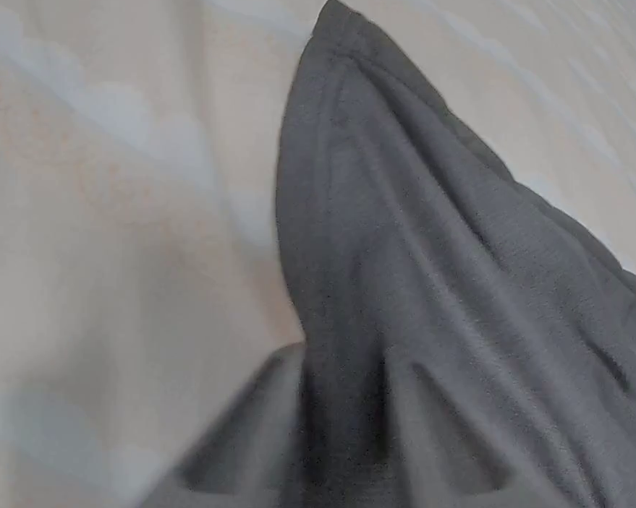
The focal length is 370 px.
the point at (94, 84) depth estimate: 9.1 centimetres
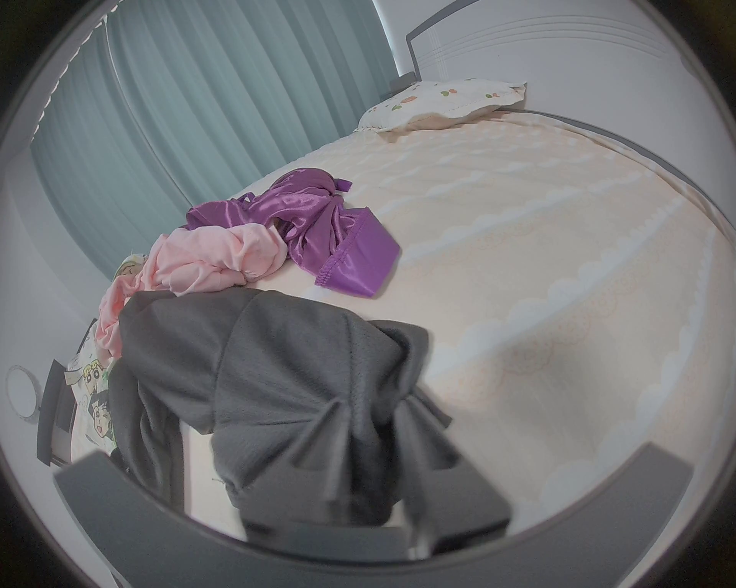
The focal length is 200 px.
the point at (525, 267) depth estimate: 9.9 centimetres
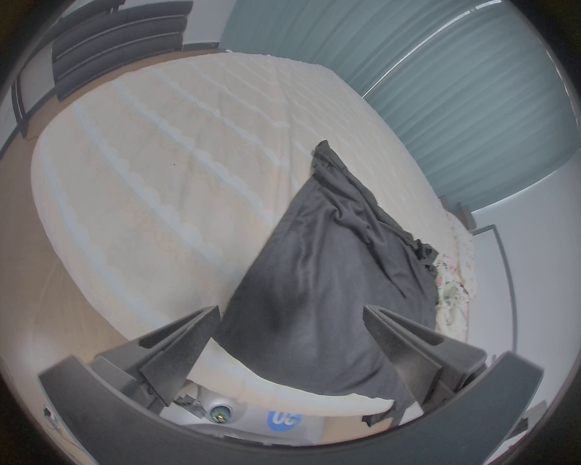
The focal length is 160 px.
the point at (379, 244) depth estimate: 25.6 centimetres
